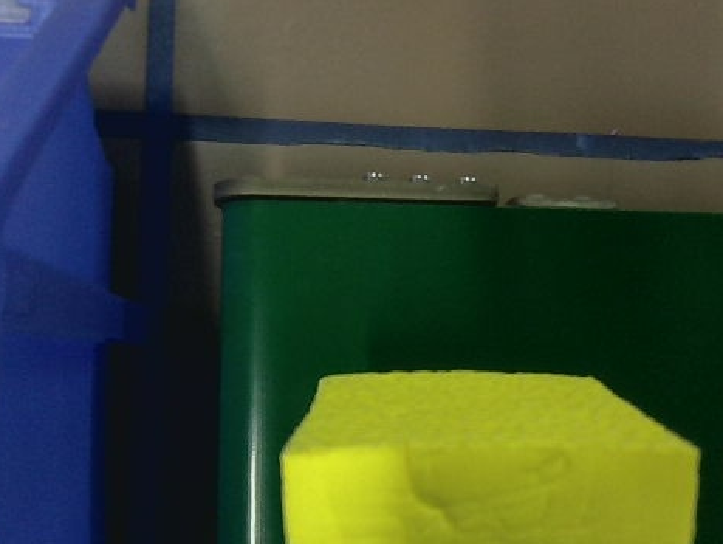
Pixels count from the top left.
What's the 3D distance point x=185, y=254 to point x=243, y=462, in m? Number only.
0.100
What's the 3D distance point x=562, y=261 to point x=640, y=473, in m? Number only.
0.102
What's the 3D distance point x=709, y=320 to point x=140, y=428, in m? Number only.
0.196
